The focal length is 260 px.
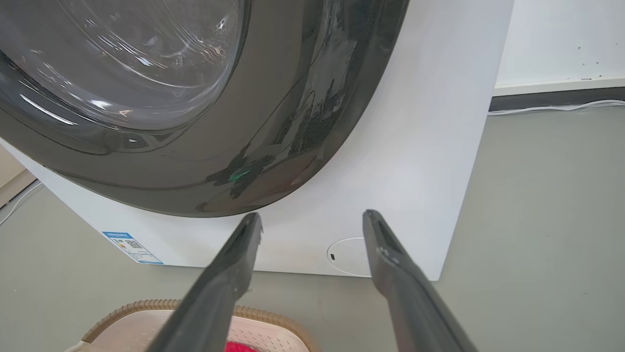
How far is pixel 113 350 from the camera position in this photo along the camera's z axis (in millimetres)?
316

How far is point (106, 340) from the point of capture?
311 mm

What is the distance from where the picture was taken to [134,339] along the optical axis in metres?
0.322

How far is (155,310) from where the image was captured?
0.982 feet

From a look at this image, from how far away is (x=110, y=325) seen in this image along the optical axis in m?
0.309

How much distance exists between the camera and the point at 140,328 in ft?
1.036
